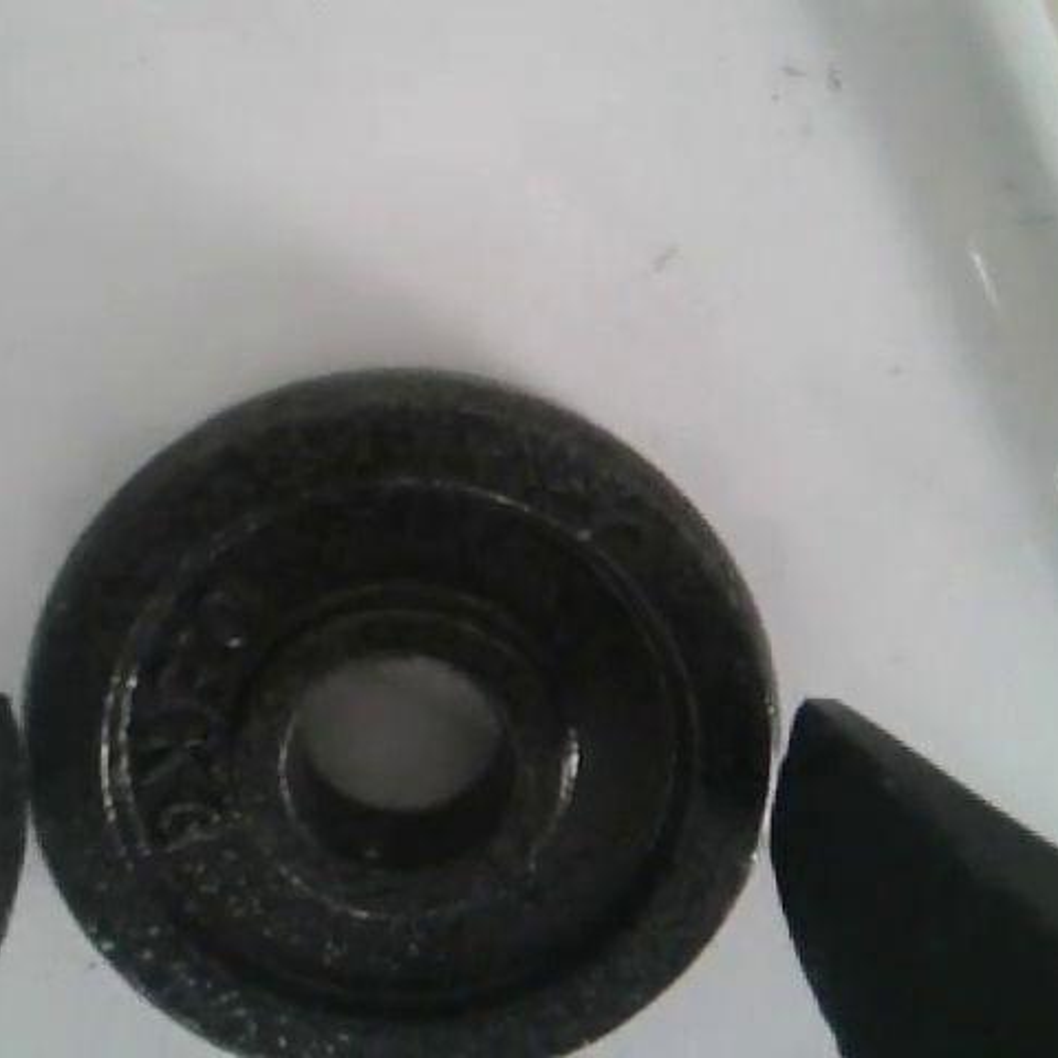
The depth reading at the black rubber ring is 123 mm.
